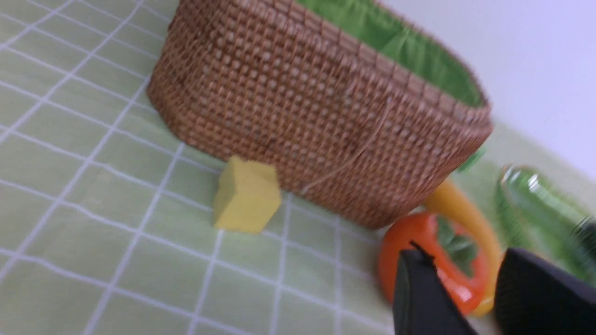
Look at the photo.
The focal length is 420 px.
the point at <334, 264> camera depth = 0.325 m
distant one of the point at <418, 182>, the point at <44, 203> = the point at <418, 182>
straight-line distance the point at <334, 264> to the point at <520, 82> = 0.660 m
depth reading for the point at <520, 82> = 0.800 m
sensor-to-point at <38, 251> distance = 0.211 m
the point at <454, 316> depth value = 0.086 m
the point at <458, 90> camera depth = 0.397 m
